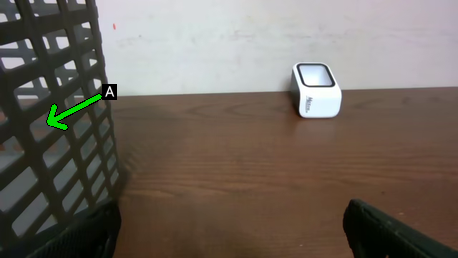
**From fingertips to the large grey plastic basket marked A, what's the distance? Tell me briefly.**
roughly 15.3 cm

